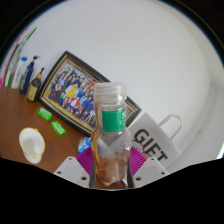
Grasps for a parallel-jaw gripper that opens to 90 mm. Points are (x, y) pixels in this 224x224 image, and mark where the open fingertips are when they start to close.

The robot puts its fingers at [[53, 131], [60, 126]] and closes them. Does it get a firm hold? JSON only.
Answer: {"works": true}

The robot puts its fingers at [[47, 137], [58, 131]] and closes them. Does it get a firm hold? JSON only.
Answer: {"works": false, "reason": "finger_hits_object"}

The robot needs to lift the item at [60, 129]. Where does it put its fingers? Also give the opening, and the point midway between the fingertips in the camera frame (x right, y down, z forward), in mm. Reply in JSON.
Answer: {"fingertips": [[50, 130], [62, 126]], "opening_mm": 87, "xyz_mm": [-285, 85, 374]}

